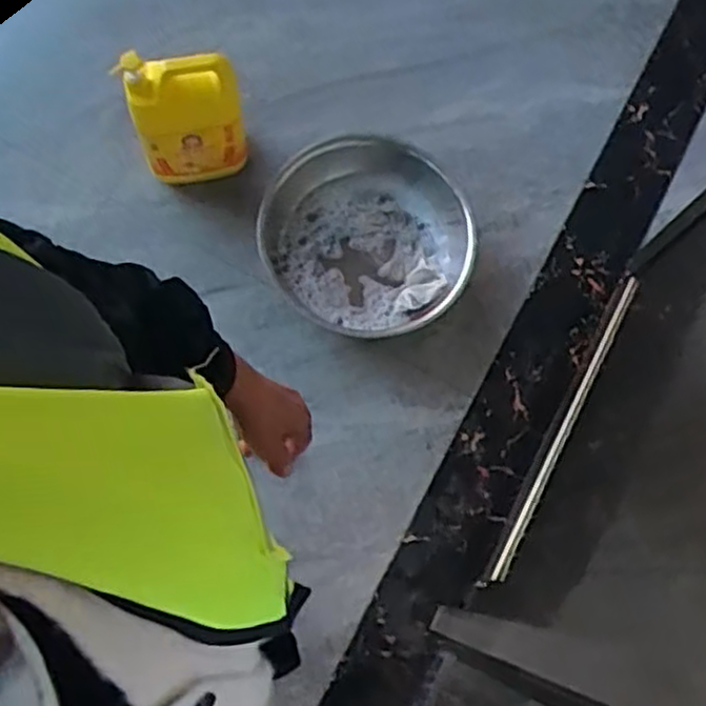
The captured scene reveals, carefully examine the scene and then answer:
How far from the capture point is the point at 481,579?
4.498ft

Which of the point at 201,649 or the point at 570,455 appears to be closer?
the point at 201,649

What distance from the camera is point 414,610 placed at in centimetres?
138.0

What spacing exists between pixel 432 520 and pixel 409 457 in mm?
123

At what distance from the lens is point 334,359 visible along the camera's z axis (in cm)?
148.7

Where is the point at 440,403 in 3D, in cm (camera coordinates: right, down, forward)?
(16.7, 9.7, 149.0)

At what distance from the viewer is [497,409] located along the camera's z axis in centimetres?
151.1

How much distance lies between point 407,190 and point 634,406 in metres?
0.618

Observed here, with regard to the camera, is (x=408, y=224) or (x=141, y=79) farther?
(x=408, y=224)

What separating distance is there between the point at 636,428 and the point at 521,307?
32.7 cm

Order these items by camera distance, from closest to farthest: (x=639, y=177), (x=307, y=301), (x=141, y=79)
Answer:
1. (x=141, y=79)
2. (x=307, y=301)
3. (x=639, y=177)

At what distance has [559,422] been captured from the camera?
58.35 inches

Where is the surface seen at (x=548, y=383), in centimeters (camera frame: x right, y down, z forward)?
(38.3, 6.0, 152.1)

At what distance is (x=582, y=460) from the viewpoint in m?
1.422

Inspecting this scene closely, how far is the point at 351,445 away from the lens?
1.464 meters

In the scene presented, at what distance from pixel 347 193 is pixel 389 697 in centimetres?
96.7

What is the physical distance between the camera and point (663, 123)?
1.729 m

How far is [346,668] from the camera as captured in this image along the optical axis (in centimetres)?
134.5

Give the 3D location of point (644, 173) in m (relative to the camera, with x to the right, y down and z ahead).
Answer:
(0.637, -0.393, 1.693)

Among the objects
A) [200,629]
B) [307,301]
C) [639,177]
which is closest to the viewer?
[200,629]

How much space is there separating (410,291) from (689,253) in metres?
0.510

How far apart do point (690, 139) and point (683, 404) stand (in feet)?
2.154

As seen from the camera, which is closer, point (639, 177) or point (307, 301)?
point (307, 301)
